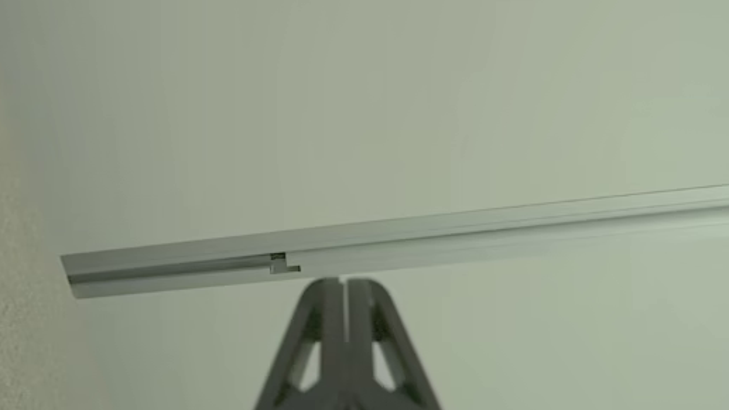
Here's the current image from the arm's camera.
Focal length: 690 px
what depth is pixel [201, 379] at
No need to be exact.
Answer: About 0.83 m
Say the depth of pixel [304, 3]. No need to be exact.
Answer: About 0.64 m
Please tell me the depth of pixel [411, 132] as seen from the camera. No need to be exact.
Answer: About 0.71 m
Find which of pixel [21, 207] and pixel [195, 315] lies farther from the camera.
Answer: Pixel [195, 315]
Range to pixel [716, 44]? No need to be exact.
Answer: About 0.70 m
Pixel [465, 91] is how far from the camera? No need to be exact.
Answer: About 0.69 m
